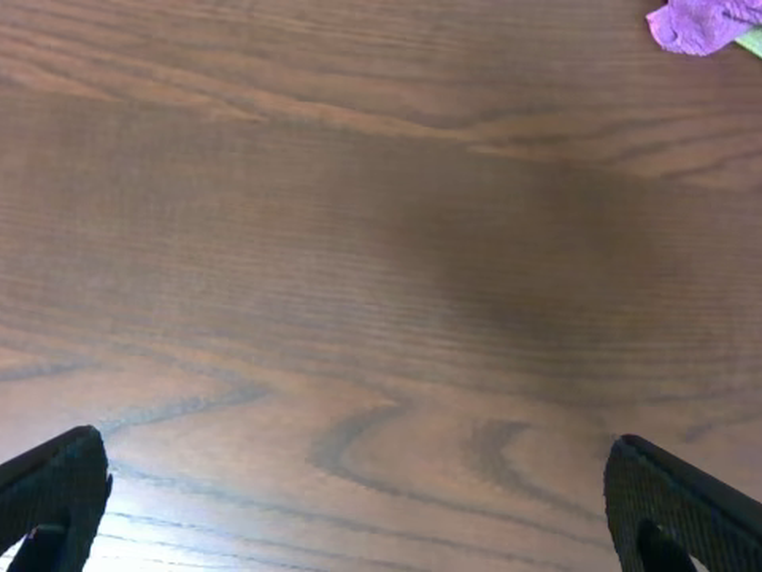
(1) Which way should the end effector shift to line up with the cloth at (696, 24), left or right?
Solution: right
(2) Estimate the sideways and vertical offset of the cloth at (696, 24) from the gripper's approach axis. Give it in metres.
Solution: right by 0.254 metres, then up by 0.089 metres
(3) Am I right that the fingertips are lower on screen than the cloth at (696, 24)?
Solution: yes
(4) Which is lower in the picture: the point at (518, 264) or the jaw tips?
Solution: the jaw tips
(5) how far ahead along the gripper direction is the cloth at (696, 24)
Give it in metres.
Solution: approx. 0.355 metres
